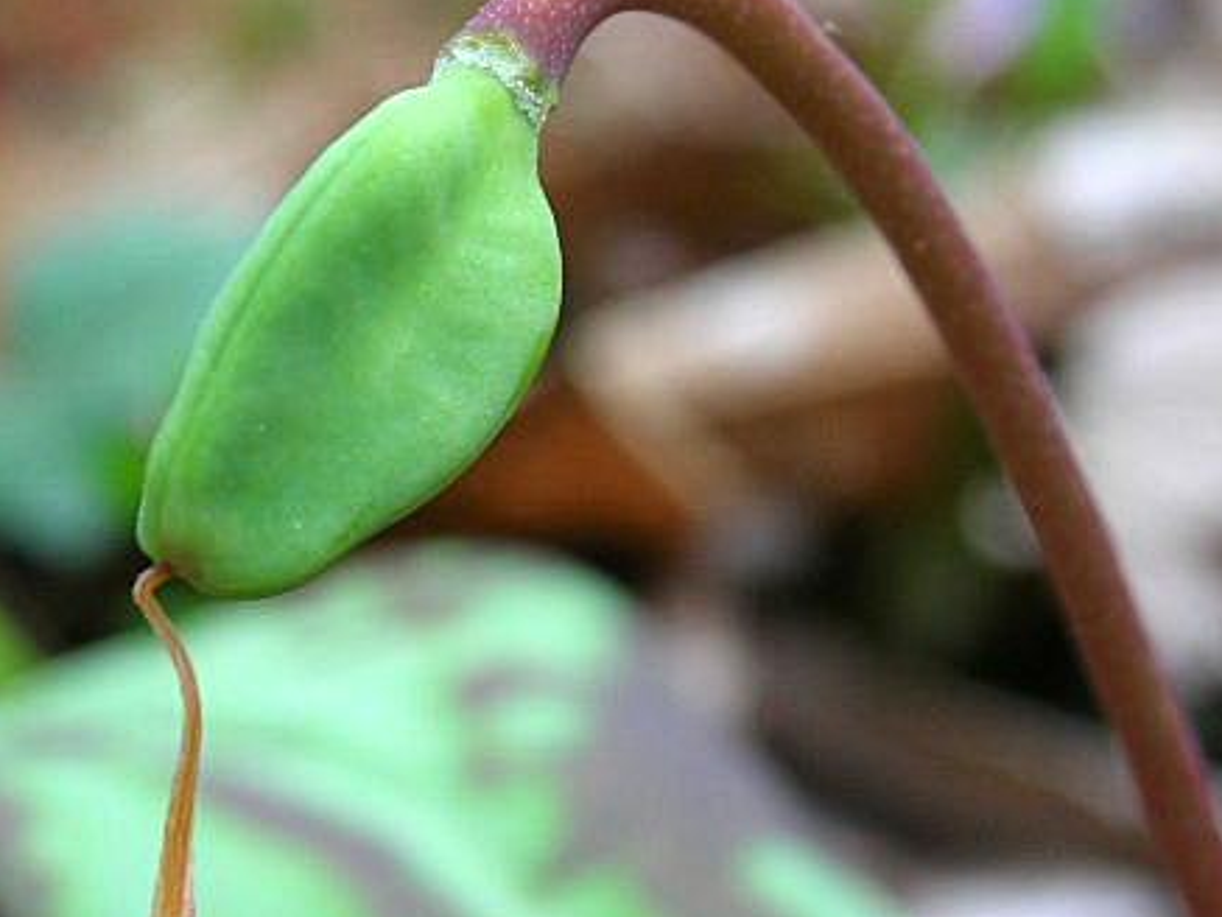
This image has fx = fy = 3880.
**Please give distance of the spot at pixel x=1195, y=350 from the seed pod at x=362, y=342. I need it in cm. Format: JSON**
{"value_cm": 18}

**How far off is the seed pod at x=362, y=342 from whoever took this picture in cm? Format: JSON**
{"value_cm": 9}

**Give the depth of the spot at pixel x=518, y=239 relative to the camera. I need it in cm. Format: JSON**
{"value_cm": 9}

